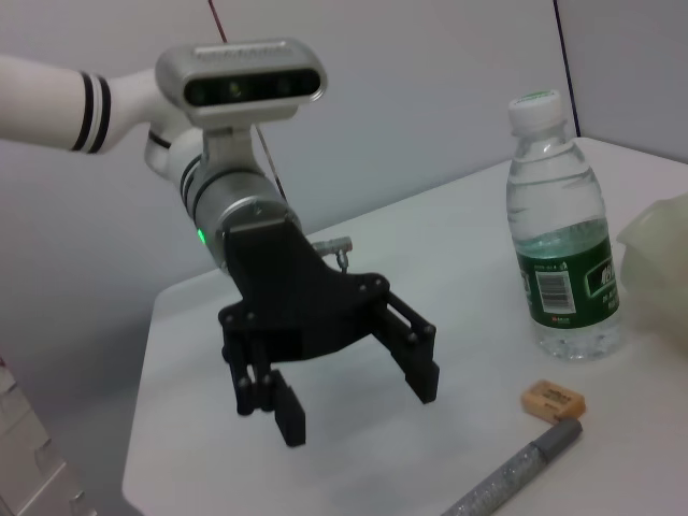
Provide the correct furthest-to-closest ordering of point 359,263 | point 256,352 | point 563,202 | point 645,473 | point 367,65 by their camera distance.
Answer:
point 367,65, point 359,263, point 563,202, point 645,473, point 256,352

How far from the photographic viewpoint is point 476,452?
0.395 meters

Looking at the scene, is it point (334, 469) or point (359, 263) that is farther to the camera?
point (359, 263)

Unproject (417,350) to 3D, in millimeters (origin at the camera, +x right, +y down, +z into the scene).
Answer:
(31, 43, 309)

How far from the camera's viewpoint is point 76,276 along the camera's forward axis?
81.7 cm

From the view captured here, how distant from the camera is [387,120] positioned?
0.841 m

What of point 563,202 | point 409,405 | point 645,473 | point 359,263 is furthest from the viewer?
point 359,263

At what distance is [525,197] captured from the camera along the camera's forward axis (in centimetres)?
41.3

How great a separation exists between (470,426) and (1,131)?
0.359 metres

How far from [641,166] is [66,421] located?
0.789 m

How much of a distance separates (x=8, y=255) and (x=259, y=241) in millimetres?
579

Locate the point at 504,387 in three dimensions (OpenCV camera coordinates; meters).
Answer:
(0.104, 0.087, 0.444)

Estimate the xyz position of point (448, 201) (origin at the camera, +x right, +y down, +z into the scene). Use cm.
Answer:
(12.1, -7.2, 81.1)

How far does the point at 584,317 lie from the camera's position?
0.427 metres

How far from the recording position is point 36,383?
0.854 meters

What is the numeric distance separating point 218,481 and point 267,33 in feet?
1.752

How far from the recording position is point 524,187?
0.412 meters

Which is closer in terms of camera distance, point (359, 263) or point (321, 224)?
point (359, 263)

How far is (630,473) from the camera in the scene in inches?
13.66

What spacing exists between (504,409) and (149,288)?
55.6 centimetres

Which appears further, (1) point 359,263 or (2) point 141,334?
(2) point 141,334

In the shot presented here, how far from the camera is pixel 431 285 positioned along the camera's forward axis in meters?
0.618

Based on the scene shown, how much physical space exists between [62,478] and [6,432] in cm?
18.4
